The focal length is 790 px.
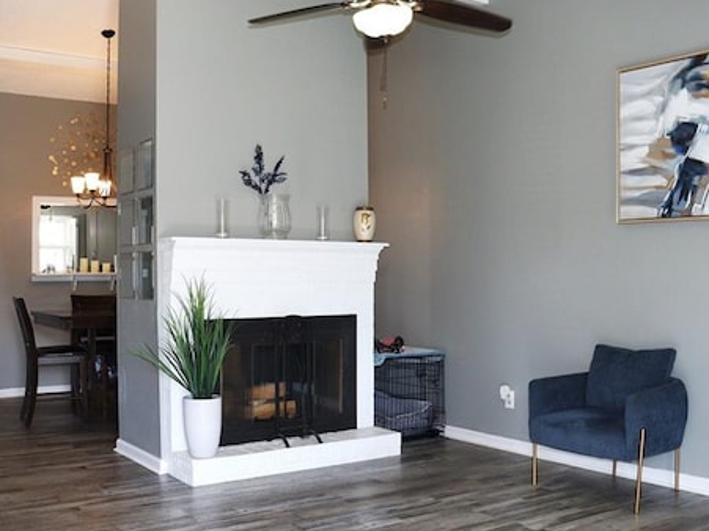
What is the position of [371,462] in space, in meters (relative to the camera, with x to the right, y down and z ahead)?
(0.11, 1.25, 4.96)

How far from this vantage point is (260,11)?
199 inches

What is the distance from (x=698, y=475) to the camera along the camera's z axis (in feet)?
14.1

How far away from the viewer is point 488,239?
551 cm

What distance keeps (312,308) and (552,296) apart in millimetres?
1553

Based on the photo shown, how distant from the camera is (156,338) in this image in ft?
15.5

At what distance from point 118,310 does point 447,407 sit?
2.45 m

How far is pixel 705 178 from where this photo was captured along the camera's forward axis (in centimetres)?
428

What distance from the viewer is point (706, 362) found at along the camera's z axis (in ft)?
14.1

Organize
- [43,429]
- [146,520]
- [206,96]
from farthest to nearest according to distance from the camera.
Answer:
1. [43,429]
2. [206,96]
3. [146,520]

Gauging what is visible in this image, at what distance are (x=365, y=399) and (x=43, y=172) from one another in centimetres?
449

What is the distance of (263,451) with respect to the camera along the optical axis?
4.65m

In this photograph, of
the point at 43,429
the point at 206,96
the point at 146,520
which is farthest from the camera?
the point at 43,429

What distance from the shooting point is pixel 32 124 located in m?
7.86

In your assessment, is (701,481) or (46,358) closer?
(701,481)

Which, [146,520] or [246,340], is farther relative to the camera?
[246,340]

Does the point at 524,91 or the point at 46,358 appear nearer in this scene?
the point at 524,91

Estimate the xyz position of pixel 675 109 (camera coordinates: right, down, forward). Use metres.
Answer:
(1.77, -0.86, 4.43)

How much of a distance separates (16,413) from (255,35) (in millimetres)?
3896

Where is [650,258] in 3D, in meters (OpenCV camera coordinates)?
(1.70, -0.04, 4.57)

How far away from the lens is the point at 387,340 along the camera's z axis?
604 centimetres

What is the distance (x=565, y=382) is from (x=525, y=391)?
0.70 m

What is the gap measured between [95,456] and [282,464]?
4.36 ft
